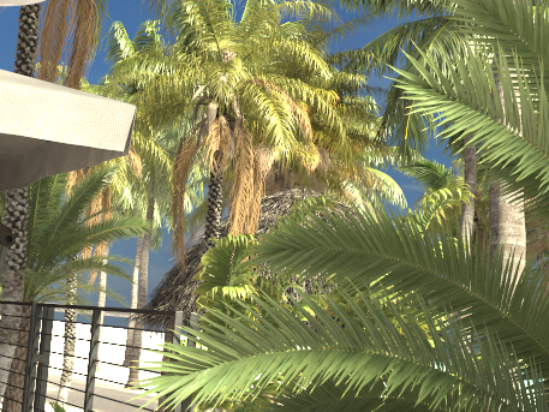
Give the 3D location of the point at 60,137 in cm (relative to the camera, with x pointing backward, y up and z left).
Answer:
(-444, 29, 90)

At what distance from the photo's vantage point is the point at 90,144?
177 inches

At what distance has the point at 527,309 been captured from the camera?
4.77 meters

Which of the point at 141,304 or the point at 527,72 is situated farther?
the point at 141,304

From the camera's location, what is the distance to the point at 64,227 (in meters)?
20.0

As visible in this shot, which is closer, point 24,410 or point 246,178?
point 24,410

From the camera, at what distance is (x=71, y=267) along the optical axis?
19991mm

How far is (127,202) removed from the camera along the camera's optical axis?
59.7 meters

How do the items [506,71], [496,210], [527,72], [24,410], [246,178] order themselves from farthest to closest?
[246,178] > [496,210] > [24,410] > [527,72] > [506,71]

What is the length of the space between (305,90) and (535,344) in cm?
1739

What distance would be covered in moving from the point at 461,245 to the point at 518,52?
2.92ft

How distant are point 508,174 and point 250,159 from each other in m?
15.7

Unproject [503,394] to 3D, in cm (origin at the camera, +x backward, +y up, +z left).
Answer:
(-401, -70, -85)

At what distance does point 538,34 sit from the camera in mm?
4663

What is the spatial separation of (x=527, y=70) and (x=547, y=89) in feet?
0.39

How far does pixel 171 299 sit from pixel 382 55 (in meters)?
10.2

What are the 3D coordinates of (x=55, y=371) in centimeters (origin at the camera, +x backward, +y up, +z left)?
(-5274, -831, 1096)

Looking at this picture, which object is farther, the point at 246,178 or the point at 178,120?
the point at 178,120

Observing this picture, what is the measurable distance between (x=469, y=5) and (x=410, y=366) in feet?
5.70

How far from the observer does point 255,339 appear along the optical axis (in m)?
3.78

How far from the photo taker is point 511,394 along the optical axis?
4.03 m

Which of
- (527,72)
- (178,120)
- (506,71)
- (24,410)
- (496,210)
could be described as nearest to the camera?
(506,71)

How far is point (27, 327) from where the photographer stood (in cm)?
2004
